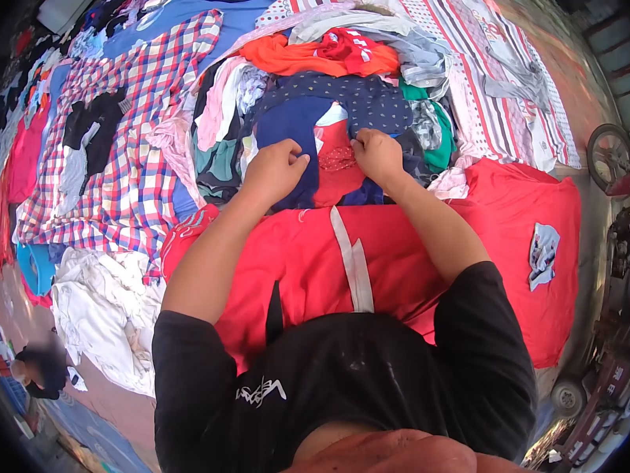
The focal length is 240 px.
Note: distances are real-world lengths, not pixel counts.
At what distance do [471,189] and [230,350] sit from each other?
916mm

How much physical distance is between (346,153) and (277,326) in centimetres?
43.6

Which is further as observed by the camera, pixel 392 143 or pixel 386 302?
pixel 386 302

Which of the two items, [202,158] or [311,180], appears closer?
[311,180]

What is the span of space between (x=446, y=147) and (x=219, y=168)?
2.466 feet

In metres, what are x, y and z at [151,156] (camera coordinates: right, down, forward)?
(-0.685, -0.322, 0.799)

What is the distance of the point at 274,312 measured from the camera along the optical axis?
434 mm

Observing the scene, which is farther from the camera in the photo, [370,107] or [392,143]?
[370,107]

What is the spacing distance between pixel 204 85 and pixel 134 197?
53.3 cm

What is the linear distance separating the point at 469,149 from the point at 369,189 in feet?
1.584

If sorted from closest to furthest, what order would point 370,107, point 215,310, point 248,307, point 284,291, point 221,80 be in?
point 215,310 < point 248,307 < point 284,291 < point 370,107 < point 221,80

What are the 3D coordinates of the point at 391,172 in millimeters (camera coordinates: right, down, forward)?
(137, -114, 405)

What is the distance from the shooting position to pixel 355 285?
50.0 cm

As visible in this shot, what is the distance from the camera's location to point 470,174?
0.732 meters

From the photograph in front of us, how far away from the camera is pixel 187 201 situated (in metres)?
0.824

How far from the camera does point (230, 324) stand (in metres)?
0.392

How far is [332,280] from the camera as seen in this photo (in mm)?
533

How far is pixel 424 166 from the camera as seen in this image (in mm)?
687

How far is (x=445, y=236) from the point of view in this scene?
35.2 centimetres

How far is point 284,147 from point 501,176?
1.012 metres

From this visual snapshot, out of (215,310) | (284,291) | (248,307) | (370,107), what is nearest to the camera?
(215,310)

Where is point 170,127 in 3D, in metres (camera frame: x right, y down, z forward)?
(-0.577, -0.420, 0.764)

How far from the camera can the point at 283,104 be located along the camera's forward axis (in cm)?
58.8
